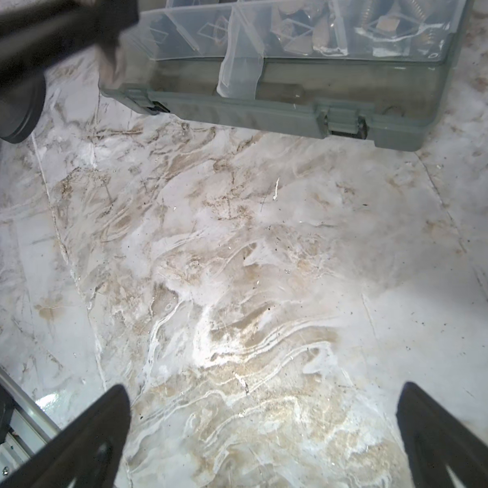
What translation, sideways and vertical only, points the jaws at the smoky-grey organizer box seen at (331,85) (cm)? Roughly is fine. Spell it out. right five centimetres; up nine centimetres
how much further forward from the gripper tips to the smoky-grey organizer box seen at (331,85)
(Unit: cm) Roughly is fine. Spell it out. nineteen centimetres
